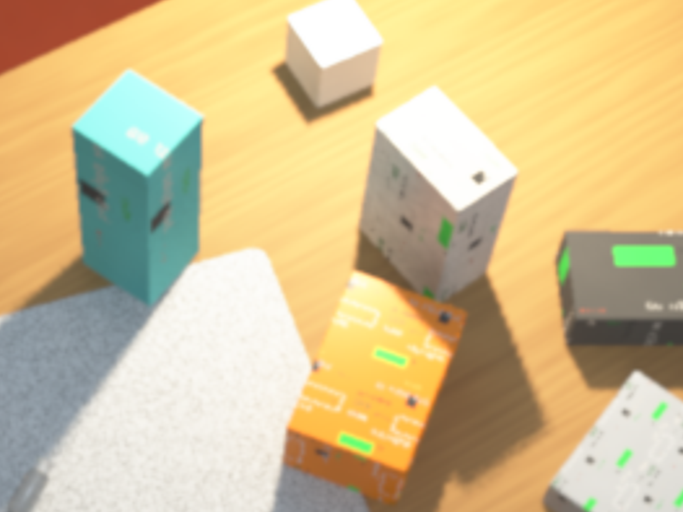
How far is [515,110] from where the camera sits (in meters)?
1.555

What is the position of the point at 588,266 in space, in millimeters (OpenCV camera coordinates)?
(202, 9, 1421)

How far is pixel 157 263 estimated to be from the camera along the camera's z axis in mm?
1373

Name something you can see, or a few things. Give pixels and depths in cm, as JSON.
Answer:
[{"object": "box", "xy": [372, 388], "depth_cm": 132.1}]

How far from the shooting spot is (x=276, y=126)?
5.000 feet

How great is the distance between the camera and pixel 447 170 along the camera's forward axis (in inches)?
52.47

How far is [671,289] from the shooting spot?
1.416 meters

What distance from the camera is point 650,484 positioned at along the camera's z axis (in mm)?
1337

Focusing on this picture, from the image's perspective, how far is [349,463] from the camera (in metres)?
1.310

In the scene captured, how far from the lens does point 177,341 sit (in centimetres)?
140.3
